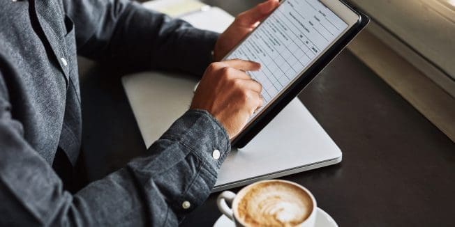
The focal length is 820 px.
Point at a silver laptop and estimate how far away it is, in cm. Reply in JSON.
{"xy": [248, 161], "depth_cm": 120.8}
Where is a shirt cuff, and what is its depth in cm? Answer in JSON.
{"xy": [202, 136], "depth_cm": 112.7}
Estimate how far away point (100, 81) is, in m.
1.477
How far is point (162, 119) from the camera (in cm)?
132.1
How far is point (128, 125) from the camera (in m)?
1.329
